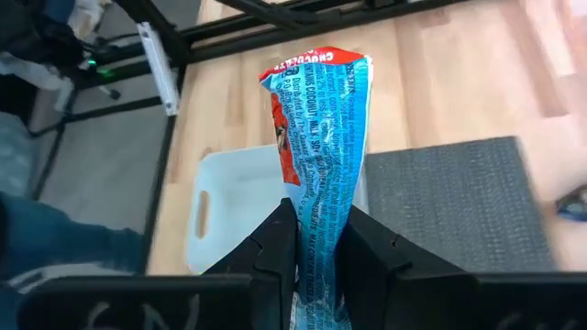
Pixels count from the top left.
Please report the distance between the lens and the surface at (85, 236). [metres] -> 0.724
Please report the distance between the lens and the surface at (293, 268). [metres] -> 0.084
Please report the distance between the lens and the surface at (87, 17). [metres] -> 2.470
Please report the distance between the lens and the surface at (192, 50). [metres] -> 0.556
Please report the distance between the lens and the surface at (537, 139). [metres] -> 0.330
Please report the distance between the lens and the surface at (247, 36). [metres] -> 0.522
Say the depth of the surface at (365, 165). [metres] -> 0.381
